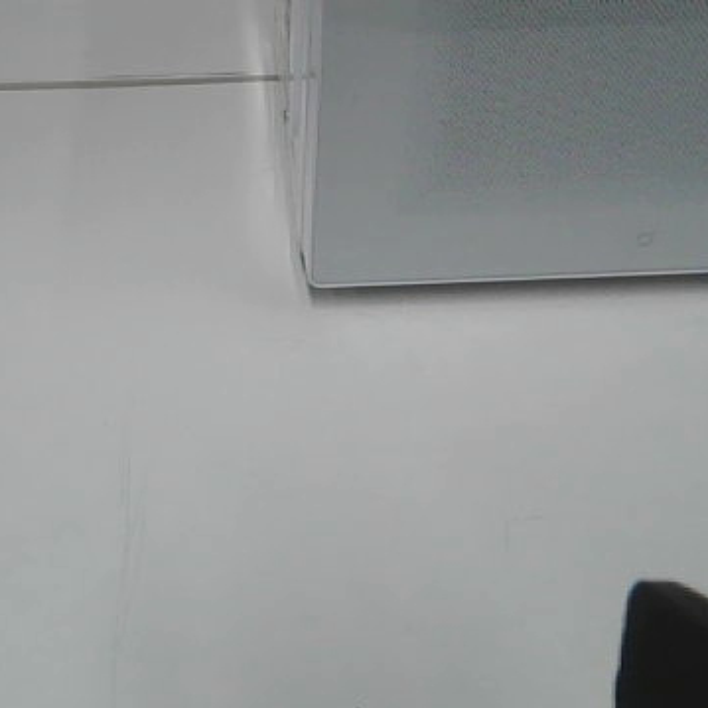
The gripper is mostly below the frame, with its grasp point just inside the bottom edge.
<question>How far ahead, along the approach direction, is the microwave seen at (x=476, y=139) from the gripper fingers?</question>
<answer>0.384 m</answer>
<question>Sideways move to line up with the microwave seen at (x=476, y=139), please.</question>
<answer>Right: 0.119 m</answer>
